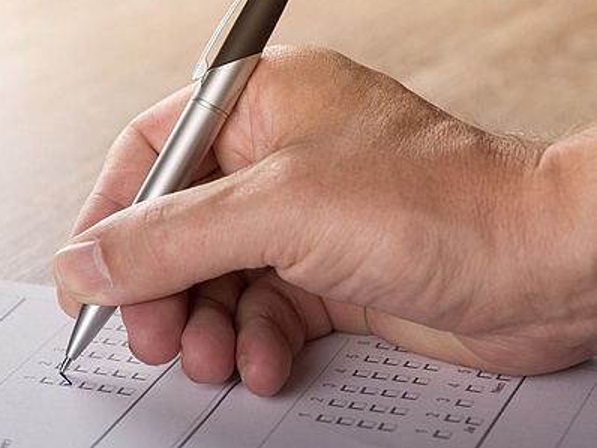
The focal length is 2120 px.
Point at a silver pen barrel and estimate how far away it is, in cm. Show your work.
Pixel: (177, 167)
Edge pixels: (60, 370), (258, 53)
Size in the image = √((258 - 60)² + (370 - 53)²) = 374 px
Real size ≈ 8.3 cm
Distance = focal length × real size / size in the image = 2120 × 8.3 / 374 = 47.0 cm
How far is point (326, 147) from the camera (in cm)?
43.4
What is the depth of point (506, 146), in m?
0.436
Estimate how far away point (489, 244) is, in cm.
42.1
